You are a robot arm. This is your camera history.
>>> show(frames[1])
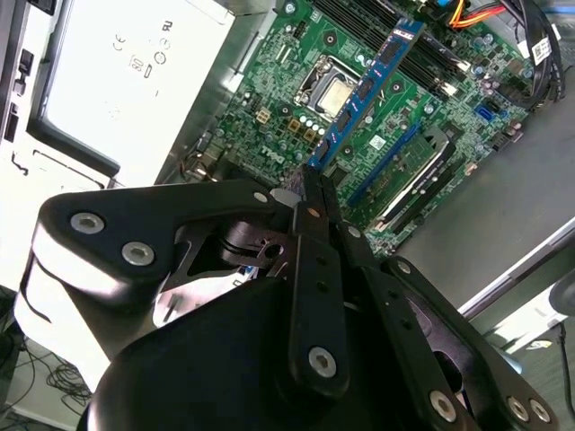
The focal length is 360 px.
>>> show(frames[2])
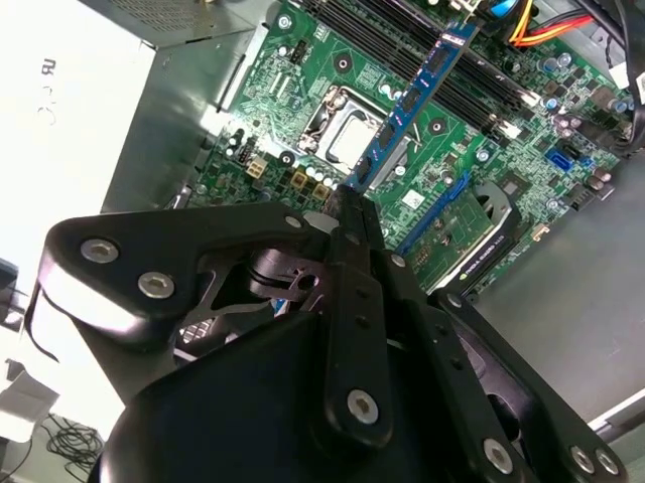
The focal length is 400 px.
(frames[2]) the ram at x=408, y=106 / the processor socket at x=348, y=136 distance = 10.4 cm
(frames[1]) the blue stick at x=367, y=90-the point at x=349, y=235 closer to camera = The point at x=349, y=235
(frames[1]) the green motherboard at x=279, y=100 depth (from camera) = 34.2 cm
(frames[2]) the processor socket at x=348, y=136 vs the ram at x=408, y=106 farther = The processor socket
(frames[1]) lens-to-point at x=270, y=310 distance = 7.9 cm
